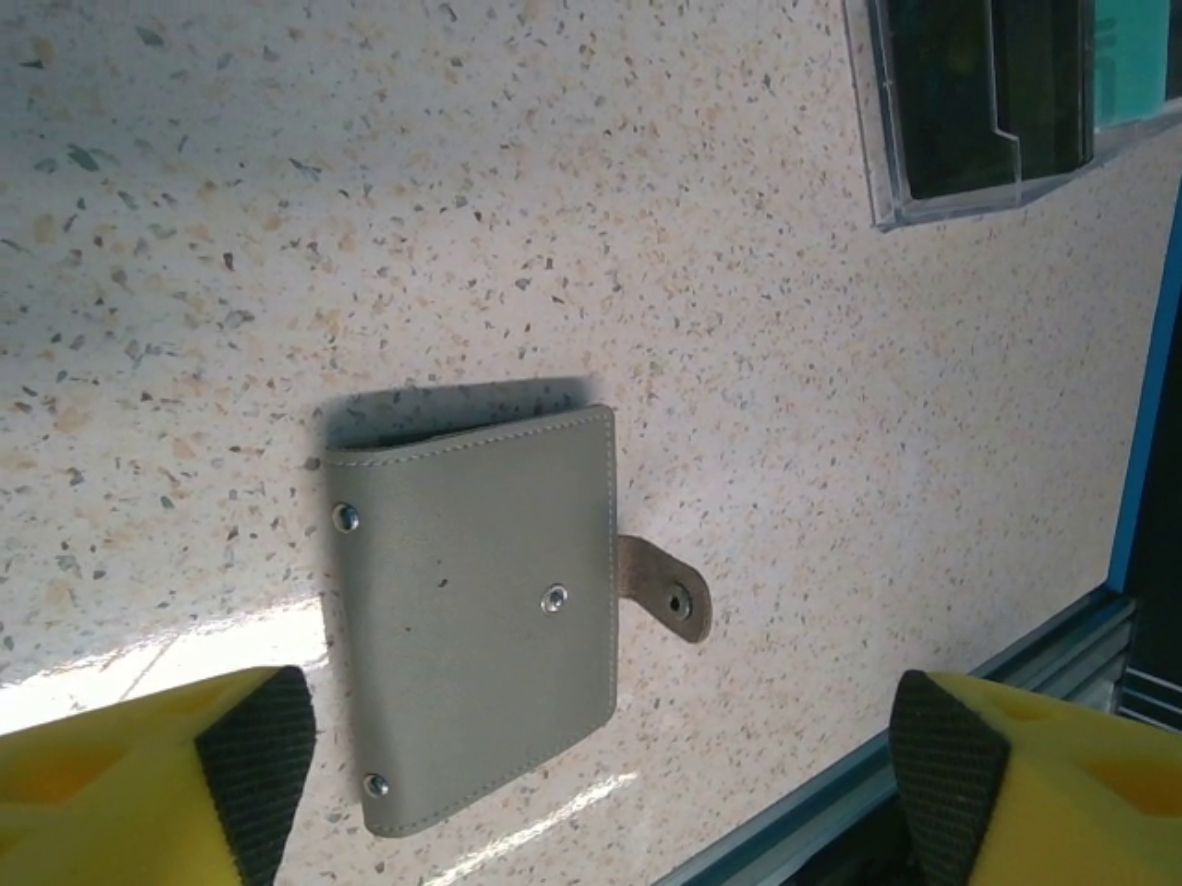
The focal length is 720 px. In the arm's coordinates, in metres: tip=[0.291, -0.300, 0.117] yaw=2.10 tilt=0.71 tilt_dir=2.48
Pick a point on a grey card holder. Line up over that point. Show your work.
Grey card holder: at (482, 611)
Where the gripper would land: (355, 521)
Offset right in the image ≈ 0.032 m
Offset up in the image ≈ -0.031 m
Image right, in the arm's axes = (cos(yaw), sin(yaw)) = (cos(2.10), sin(2.10)) = (-0.505, 0.863)
Image up, in the arm's axes = (-sin(yaw), cos(yaw)) = (-0.863, -0.505)
Move = offset right * image right + offset up * image up = 0.032 * (-0.505, 0.863) + (-0.031) * (-0.863, -0.505) = (0.011, 0.043) m
Target = tip + move = (0.291, -0.300) + (0.011, 0.043) = (0.302, -0.257) m
Length of the move = sqrt(0.011^2 + 0.043^2) = 0.044 m
Lined up before the move (within 0.02 m)? 0.044 >= 0.02, so no
